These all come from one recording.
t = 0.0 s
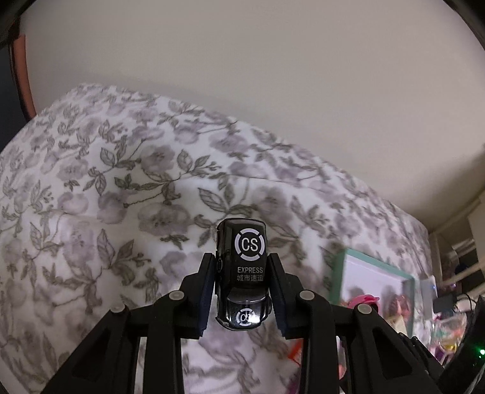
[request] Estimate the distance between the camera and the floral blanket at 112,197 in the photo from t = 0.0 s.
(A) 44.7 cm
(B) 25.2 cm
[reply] B
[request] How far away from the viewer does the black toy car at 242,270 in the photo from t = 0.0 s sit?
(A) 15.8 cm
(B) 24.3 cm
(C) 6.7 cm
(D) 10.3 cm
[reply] D
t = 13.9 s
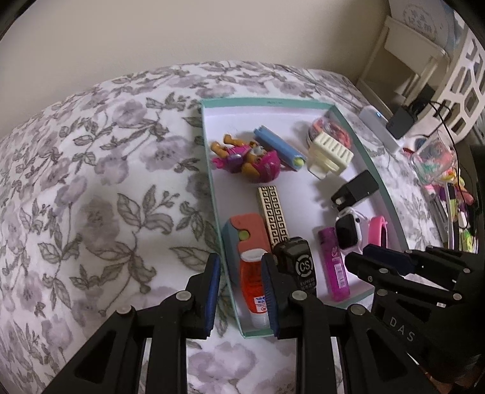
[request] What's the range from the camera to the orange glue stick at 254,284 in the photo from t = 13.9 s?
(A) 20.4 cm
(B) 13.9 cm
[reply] B
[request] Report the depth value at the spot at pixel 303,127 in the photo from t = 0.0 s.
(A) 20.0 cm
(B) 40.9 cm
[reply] B
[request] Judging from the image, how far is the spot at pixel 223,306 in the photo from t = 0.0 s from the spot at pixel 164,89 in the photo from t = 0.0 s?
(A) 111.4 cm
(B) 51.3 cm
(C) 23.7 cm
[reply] B
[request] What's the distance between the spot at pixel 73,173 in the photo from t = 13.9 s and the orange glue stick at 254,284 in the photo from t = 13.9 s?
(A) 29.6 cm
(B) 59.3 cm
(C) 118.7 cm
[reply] A
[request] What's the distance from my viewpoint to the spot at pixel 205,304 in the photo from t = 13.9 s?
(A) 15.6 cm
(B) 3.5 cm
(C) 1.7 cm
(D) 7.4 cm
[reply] D
